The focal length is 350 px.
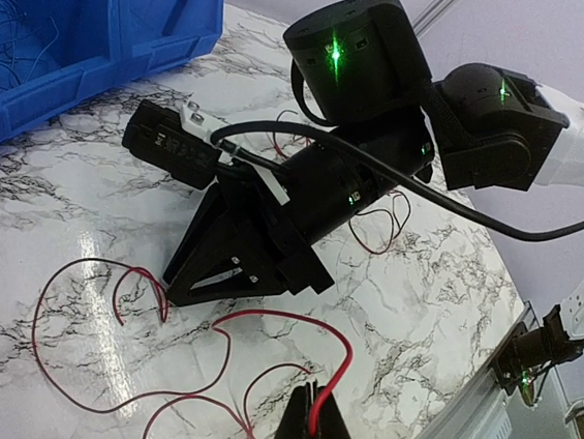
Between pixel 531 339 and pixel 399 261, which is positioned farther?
pixel 531 339

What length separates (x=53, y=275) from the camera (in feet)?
0.646

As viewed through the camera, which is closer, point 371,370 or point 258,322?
point 258,322

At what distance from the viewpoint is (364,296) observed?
1.160 ft

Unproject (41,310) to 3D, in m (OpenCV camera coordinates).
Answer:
(-0.163, 0.058, 0.182)

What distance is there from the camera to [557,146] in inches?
6.66

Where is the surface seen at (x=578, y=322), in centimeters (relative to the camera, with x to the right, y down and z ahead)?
(39.1, 14.3, 35.2)

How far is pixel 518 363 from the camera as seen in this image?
44.8 cm

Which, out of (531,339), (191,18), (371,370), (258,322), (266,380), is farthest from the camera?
(531,339)

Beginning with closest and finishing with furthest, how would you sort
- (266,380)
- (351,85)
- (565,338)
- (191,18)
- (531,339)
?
(351,85) < (266,380) < (191,18) < (565,338) < (531,339)

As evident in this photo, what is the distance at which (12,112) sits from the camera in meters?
0.184

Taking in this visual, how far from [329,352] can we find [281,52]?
473mm

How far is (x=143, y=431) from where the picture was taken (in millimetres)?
180

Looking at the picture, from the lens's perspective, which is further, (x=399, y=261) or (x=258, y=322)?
(x=399, y=261)

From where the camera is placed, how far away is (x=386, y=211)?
0.464m

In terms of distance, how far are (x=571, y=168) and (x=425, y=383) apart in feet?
0.881

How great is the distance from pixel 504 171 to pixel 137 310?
25.4cm

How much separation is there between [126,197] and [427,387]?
355 millimetres

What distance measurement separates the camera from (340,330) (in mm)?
313

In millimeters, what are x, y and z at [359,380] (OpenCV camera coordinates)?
(60, 148, 293)

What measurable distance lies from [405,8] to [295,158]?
0.755 m

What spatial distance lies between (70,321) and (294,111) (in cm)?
37.9

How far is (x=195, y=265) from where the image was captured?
0.699ft
